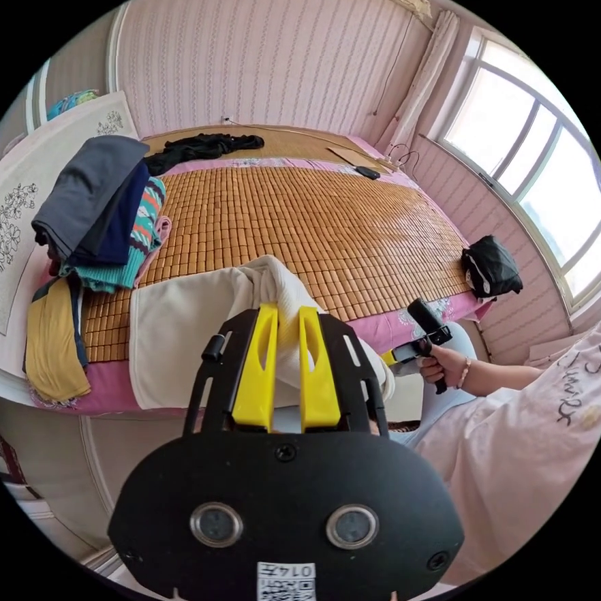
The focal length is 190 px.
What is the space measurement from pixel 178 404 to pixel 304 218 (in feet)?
2.149

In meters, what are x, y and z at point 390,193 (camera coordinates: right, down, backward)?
(0.529, -0.618, -0.950)

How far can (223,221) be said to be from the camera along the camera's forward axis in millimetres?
556

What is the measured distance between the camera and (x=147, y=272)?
41.7 cm

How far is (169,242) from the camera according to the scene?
0.479 m

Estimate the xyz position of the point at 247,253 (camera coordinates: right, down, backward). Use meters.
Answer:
(-0.146, -0.130, -0.511)

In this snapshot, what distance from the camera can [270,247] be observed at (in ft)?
1.776

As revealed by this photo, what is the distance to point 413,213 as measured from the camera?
35.27 inches

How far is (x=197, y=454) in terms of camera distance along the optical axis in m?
0.041

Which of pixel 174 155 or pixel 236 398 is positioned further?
pixel 174 155

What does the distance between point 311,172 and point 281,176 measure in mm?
190

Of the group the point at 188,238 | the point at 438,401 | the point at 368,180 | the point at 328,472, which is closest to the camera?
the point at 328,472

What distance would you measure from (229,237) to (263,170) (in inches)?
19.95

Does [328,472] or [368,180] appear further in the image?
[368,180]

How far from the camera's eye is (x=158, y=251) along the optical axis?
45.8cm

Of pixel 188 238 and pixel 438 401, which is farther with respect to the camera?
pixel 188 238

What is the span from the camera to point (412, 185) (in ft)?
3.793

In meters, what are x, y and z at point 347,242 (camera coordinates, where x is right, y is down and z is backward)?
(0.162, -0.196, -0.629)

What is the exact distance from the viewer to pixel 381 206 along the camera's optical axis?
2.719 ft

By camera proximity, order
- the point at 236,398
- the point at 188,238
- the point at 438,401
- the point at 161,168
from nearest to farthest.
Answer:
1. the point at 236,398
2. the point at 438,401
3. the point at 188,238
4. the point at 161,168

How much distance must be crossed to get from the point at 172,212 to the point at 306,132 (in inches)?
58.03

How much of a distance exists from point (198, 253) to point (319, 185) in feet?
2.077

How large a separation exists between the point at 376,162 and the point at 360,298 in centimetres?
135.5
